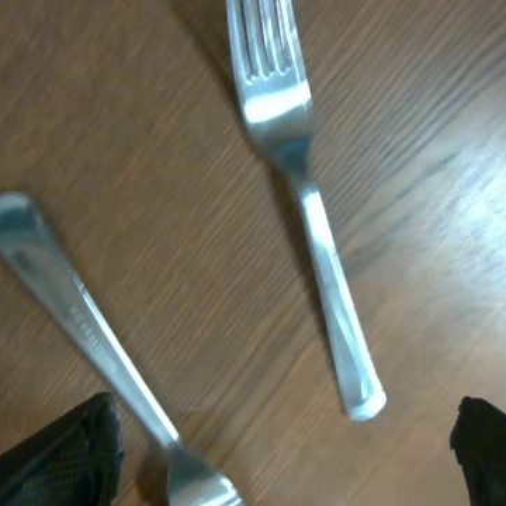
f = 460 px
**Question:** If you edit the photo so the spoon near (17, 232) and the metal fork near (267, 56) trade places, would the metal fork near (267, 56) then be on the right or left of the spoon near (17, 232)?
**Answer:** Left

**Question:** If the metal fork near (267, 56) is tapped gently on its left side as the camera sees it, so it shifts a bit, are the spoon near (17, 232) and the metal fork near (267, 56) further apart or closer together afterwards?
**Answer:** Further apart

